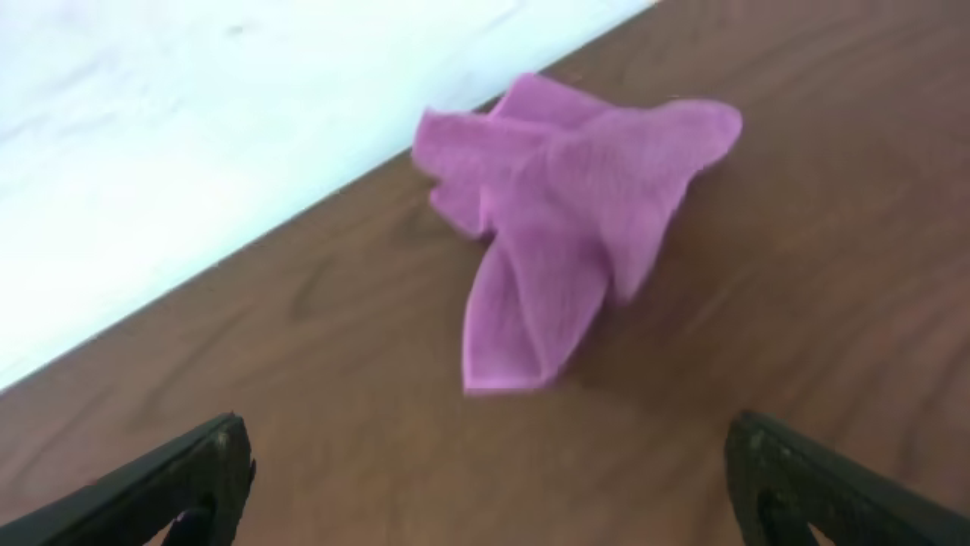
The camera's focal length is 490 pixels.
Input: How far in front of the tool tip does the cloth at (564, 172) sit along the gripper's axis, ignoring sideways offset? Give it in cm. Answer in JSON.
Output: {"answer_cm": 19.2}
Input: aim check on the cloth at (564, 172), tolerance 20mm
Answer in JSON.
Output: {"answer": false}
